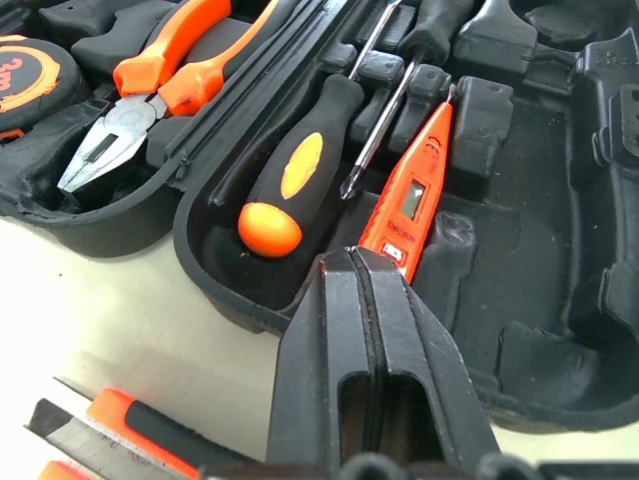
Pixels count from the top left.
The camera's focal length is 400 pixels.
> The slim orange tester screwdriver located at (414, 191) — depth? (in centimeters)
12.4 centimeters
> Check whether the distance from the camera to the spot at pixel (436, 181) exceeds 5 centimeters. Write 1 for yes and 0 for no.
1
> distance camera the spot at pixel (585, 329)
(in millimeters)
116 millimeters
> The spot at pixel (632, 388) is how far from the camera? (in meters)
0.090 meters
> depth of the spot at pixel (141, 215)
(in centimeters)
12.6 centimeters
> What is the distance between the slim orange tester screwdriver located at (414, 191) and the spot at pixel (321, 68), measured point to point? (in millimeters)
79 millimeters
